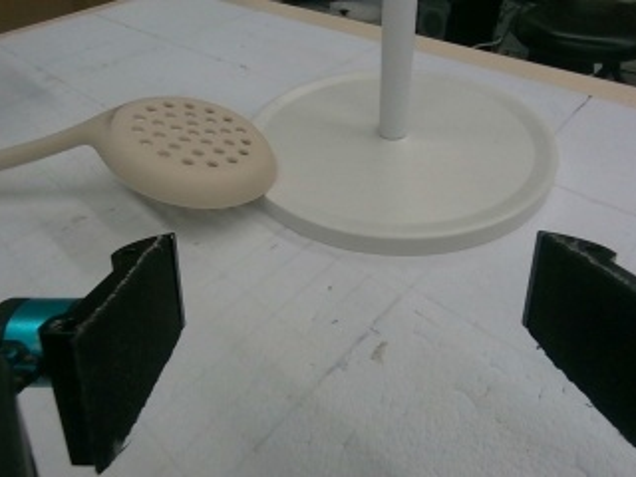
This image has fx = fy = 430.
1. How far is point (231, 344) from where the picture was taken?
The depth is 0.193 m.
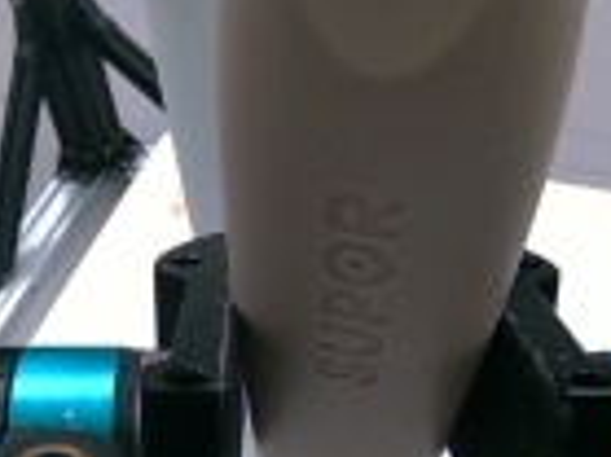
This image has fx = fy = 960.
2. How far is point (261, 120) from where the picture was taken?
The depth is 0.078 m.
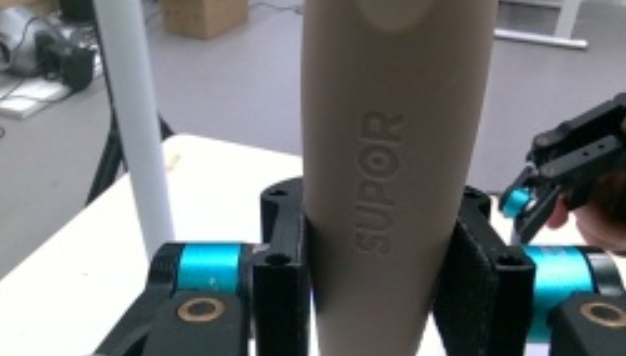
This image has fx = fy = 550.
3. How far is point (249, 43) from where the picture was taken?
The depth is 2.784 m.
